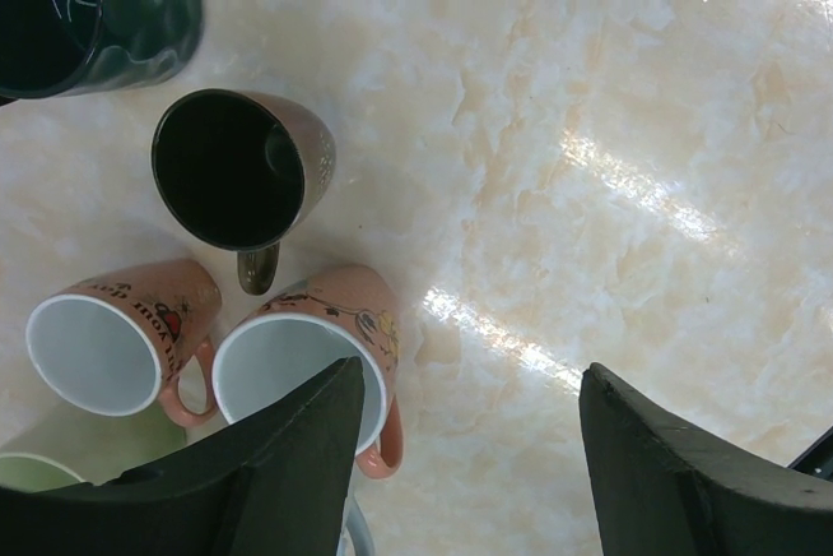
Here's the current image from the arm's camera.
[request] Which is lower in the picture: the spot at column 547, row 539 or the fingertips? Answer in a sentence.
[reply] The spot at column 547, row 539 is lower in the picture.
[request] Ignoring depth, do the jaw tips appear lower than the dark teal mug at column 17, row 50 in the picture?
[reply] Yes.
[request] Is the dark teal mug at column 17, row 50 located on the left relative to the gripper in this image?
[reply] Yes.
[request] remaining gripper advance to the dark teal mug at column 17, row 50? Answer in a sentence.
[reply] The dark teal mug at column 17, row 50 lies ahead of the gripper tips, along the gripper axis, by 16.5 centimetres.
